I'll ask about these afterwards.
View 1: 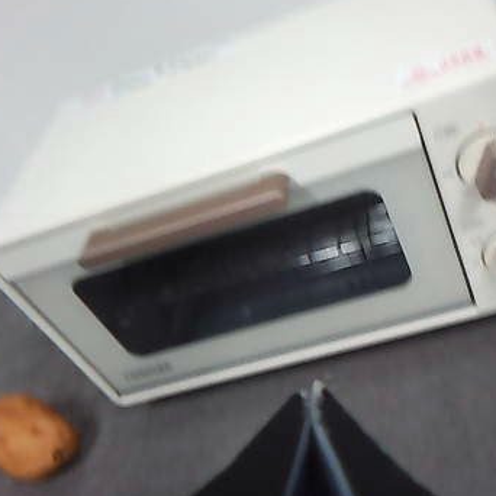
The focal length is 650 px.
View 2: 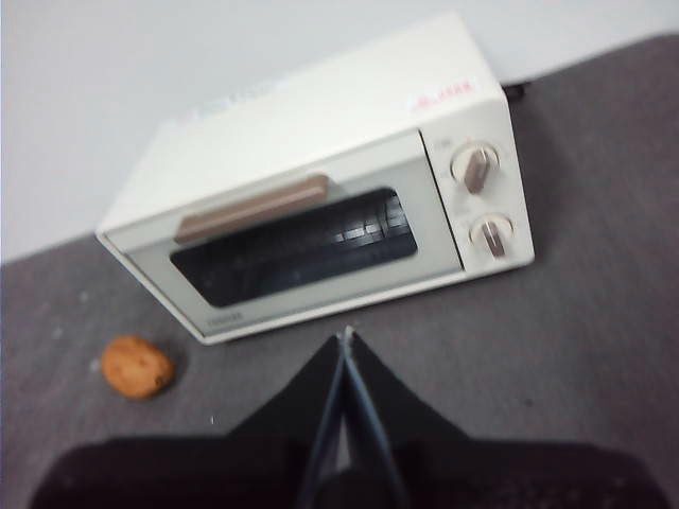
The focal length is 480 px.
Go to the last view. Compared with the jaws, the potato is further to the left in the image.
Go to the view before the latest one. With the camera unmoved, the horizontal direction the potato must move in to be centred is right.
